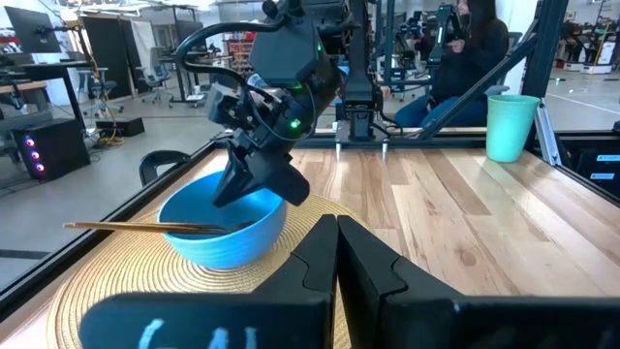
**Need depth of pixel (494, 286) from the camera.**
It's roughly 33.7 cm from the lens.

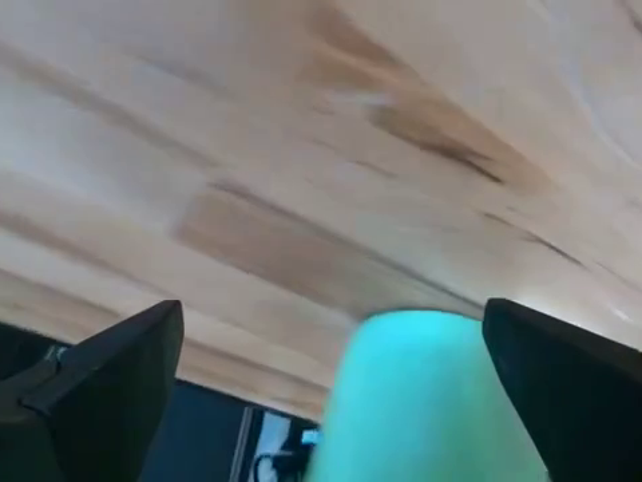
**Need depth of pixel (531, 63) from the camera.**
It's roughly 7.2 cm from the lens.

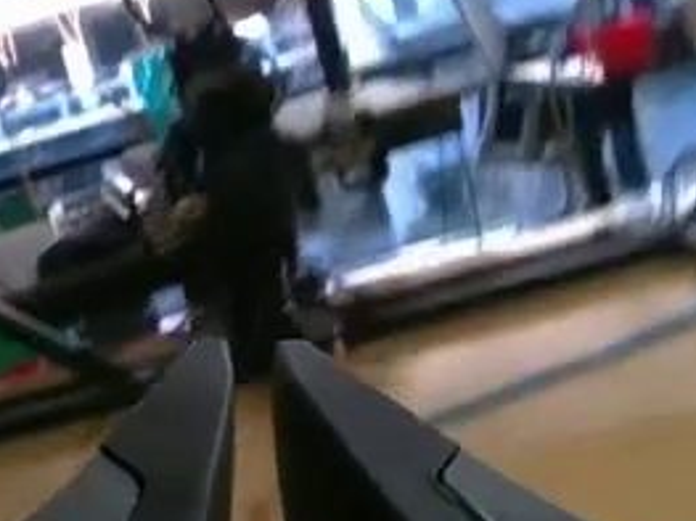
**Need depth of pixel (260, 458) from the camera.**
It's roughly 59.9 cm from the lens.

